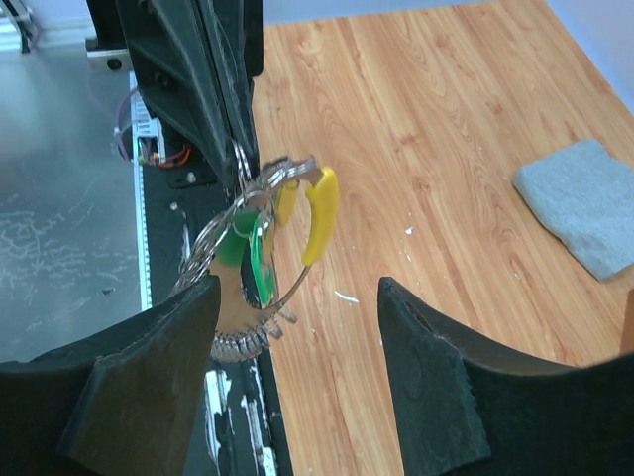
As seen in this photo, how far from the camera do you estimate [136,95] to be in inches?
25.19

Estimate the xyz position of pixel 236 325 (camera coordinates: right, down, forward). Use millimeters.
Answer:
(-32, 37, 157)

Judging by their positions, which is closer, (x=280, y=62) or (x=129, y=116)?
(x=129, y=116)

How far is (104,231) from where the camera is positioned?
1.736 feet

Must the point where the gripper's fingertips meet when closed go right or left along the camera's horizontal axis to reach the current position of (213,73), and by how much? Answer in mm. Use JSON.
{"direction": "left", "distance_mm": 28}

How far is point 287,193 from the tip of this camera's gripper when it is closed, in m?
0.036

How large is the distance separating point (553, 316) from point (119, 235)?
59.8 centimetres

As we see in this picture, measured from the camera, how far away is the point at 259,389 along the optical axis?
454 millimetres

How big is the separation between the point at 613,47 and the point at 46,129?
0.998 metres

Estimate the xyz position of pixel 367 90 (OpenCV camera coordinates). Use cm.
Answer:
(9.3, -25.4, 67.3)

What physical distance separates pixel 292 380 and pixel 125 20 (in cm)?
40.4

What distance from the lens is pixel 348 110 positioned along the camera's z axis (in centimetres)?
65.1

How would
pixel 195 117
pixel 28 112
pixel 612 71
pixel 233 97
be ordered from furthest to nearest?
1. pixel 612 71
2. pixel 28 112
3. pixel 195 117
4. pixel 233 97

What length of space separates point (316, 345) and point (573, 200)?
1.416ft

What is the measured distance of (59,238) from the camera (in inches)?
20.51

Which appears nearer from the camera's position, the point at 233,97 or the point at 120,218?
the point at 233,97

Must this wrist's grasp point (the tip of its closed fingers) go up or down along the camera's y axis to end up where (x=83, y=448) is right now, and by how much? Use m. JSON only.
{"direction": "down", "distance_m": 0.017}

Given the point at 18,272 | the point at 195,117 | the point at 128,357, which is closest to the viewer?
the point at 128,357

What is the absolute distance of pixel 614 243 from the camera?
1.745ft

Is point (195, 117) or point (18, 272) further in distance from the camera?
point (18, 272)

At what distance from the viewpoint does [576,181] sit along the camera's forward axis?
58.0 cm

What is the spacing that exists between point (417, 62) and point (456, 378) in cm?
75.0

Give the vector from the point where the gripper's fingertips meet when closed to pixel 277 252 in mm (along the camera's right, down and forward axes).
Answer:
(-43, 3, 382)

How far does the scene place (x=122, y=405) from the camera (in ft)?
0.242

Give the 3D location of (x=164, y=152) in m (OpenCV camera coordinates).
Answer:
(-0.230, -0.128, 0.591)

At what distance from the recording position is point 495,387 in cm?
5.4

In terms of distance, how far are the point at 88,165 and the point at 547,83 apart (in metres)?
0.801
